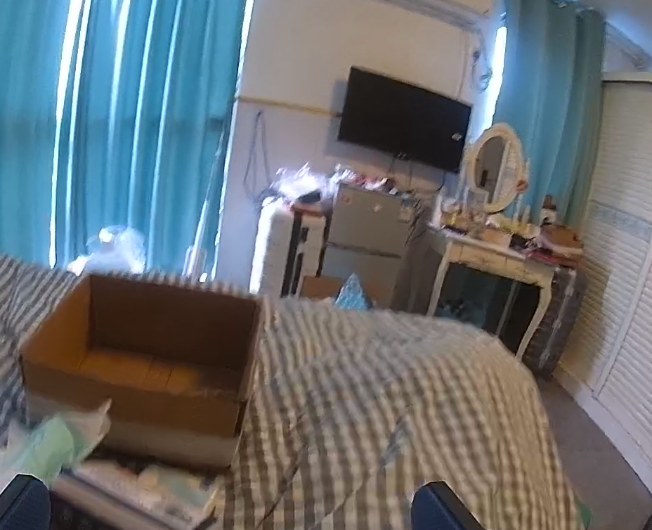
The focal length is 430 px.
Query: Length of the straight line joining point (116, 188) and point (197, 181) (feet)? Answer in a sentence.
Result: I'd say 1.5 ft.
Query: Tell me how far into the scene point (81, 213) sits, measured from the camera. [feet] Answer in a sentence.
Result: It's 7.2 ft away.
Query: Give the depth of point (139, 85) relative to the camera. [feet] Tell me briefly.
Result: Estimated at 6.9 ft.
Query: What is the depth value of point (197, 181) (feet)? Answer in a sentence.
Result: It's 7.7 ft away.
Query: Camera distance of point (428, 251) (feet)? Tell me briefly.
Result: Roughly 7.6 ft from the viewpoint.
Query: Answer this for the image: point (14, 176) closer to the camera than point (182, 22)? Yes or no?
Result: yes
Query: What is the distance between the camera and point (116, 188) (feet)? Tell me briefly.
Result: Somewhere near 7.3 ft.
